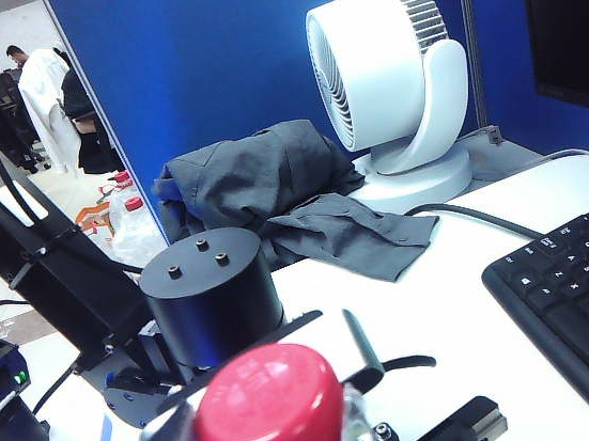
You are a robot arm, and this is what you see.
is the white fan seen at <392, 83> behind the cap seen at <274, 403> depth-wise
Yes.
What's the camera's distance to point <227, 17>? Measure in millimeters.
702 mm or so.
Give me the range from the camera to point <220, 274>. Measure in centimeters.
22.8 cm.
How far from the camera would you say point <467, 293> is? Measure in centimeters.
Approximately 44.0 cm.
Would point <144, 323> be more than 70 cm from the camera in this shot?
No.
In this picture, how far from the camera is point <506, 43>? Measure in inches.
27.6 in, roughly.
